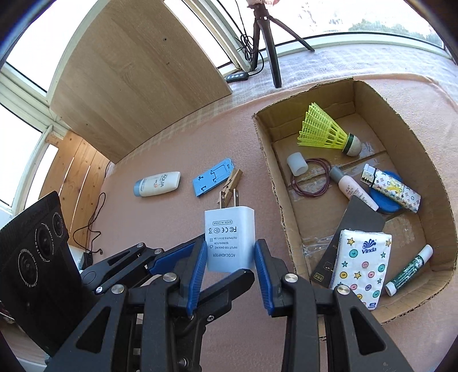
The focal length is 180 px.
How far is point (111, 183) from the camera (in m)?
0.559
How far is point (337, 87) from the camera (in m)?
0.167
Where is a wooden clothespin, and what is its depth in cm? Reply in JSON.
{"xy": [234, 180], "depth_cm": 25.5}
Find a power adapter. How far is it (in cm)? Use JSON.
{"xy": [229, 227], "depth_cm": 11.8}
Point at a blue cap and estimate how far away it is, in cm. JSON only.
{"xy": [137, 184], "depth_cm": 37.0}
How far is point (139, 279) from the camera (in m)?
0.113
